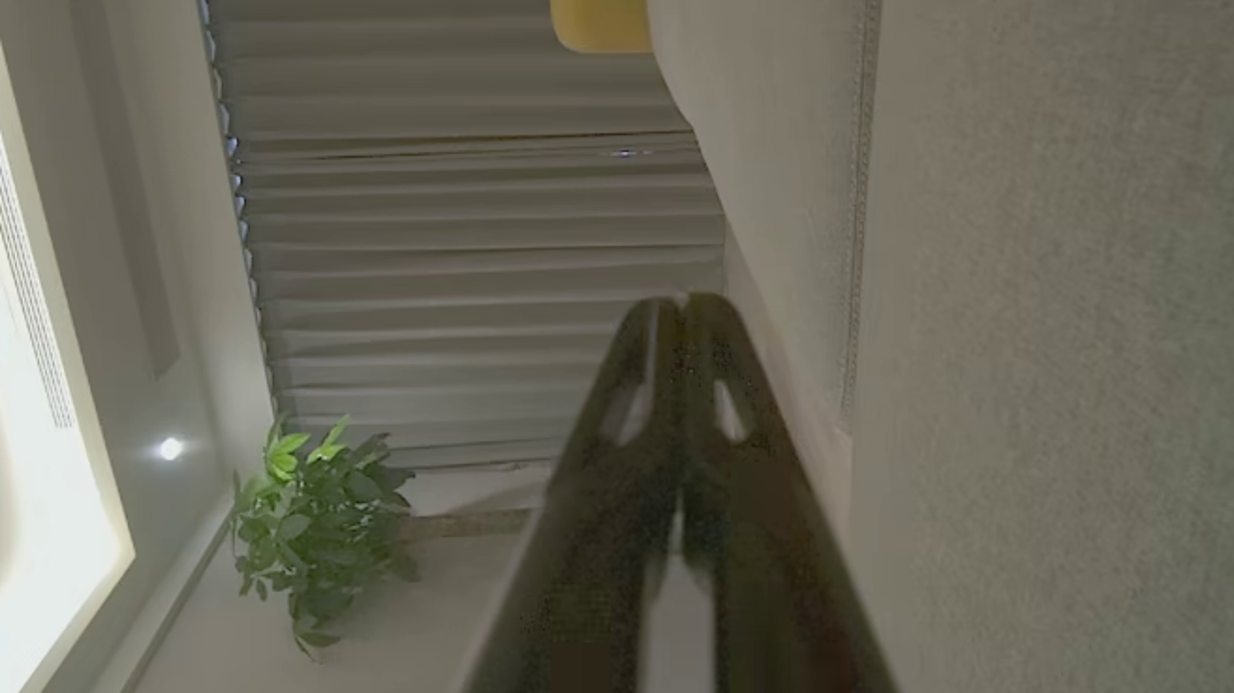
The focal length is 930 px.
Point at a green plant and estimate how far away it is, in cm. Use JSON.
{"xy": [323, 508], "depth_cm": 335.0}
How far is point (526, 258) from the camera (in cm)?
399.3
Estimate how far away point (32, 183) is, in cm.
291.6
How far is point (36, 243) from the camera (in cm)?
293.9
